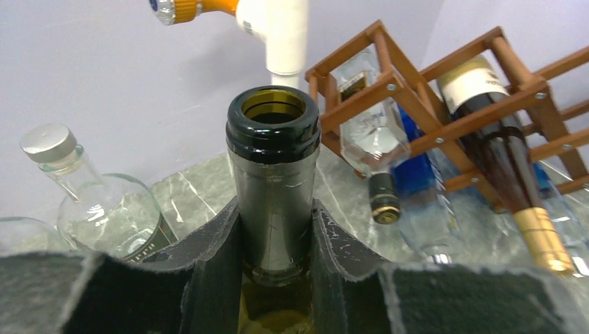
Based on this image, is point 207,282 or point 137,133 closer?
point 207,282

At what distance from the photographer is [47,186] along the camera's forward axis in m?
0.416

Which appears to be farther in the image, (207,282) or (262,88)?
(262,88)

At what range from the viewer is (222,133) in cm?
53.1

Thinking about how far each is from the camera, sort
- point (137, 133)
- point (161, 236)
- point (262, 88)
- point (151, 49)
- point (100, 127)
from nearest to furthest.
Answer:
point (262, 88) < point (161, 236) < point (151, 49) < point (100, 127) < point (137, 133)

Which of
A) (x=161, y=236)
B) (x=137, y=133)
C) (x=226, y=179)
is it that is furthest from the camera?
(x=226, y=179)

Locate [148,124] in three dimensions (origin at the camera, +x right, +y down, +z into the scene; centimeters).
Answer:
(-21.5, -6.5, 44.3)

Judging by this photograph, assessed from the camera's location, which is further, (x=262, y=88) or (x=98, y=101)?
(x=98, y=101)

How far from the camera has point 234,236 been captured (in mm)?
94

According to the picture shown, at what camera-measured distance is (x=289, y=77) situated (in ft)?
0.842

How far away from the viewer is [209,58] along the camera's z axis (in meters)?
0.432

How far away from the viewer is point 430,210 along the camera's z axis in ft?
1.177

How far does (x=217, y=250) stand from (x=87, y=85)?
388 millimetres

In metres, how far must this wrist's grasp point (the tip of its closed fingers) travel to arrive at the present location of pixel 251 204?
0.052

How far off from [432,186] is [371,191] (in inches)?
4.74

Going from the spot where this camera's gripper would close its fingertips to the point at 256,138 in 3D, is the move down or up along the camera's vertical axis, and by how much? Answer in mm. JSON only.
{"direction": "up", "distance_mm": 25}

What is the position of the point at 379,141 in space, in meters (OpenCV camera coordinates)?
(0.099, -0.031, 0.345)

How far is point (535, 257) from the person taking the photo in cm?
28.7

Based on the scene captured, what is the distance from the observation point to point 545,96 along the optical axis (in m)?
0.308

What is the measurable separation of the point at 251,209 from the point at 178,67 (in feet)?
1.248

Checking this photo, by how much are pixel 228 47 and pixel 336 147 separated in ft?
0.722

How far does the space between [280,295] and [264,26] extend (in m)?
0.195

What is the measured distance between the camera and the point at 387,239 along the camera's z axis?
0.446 m

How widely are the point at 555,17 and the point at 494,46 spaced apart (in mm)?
239

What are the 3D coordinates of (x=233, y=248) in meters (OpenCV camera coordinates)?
(-0.018, 0.024, 0.092)

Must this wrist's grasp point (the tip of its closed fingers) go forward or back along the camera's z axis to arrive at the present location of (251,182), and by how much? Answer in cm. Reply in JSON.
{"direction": "back", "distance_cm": 5.9}

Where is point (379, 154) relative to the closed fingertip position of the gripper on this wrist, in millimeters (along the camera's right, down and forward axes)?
(104, -33, 192)
